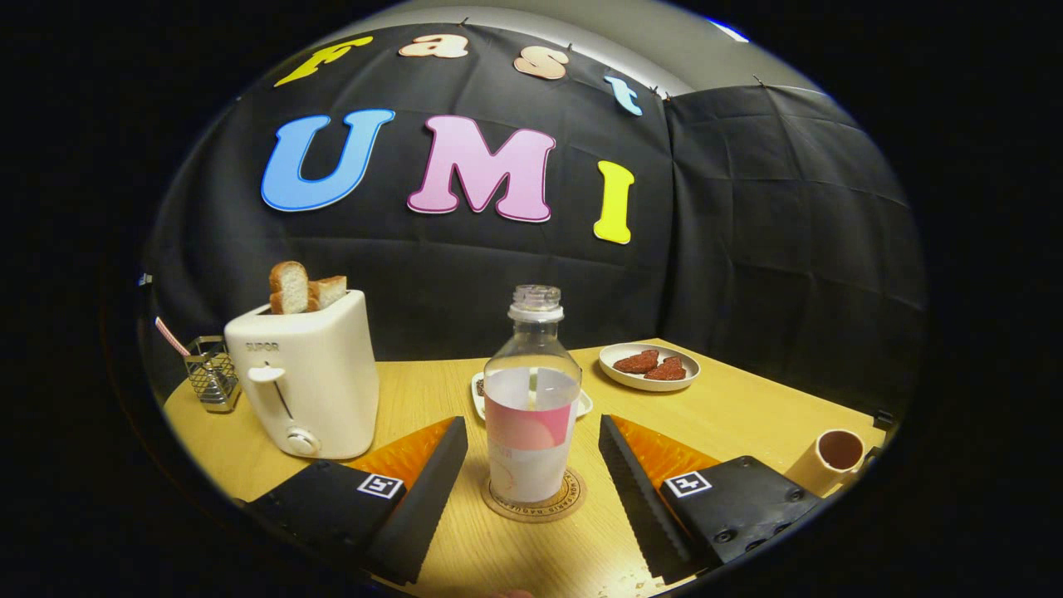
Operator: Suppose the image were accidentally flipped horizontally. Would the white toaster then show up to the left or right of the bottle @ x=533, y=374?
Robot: right
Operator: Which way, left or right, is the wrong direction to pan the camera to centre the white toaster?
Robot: right
